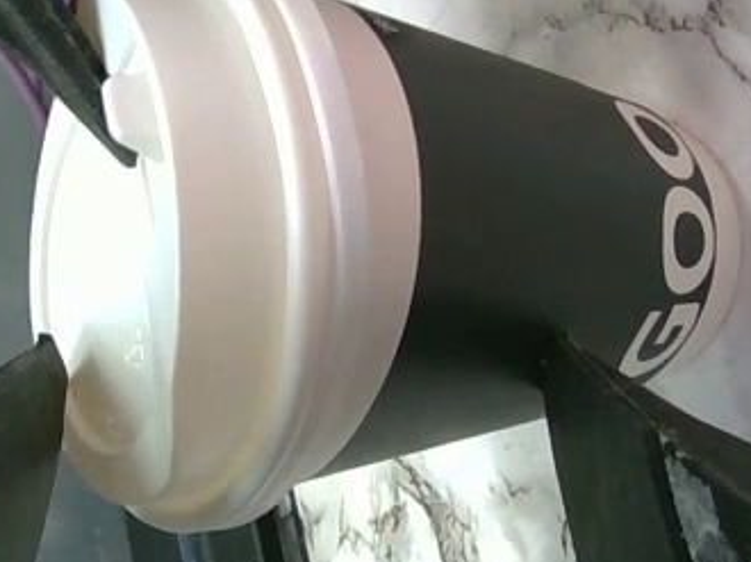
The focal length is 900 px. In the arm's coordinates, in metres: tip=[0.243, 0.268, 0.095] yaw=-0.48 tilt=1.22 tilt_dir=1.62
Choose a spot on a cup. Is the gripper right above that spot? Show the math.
Cup: at (520, 228)
Going straight down, the gripper lands at: (306, 373)
Offset right in the picture ≈ 0.032 m
Offset up in the picture ≈ 0.021 m
Picture right, in the arm's axes = (cos(yaw), sin(yaw)) = (cos(-0.48), sin(-0.48)) = (0.887, -0.462)
Picture up, in the arm's axes = (-sin(yaw), cos(yaw)) = (0.462, 0.887)
Move = offset right * picture right + offset up * picture up = 0.032 * (0.887, -0.462) + 0.021 * (0.462, 0.887) = (0.038, 0.004) m
New position = tip + move = (0.243, 0.268) + (0.038, 0.004) = (0.281, 0.272) m
Distance to move = sqrt(0.038^2 + 0.004^2) = 0.038 m
Lined up (within 0.02 m)? 0.038 >= 0.02, so no
